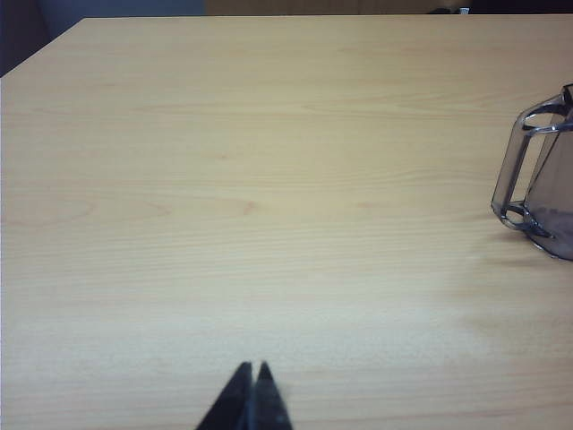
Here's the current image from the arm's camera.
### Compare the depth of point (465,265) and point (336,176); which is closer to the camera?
Point (465,265)

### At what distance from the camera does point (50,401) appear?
About 21.0 centimetres

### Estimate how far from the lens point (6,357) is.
About 22.9 centimetres

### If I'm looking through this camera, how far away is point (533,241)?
About 29.3 centimetres

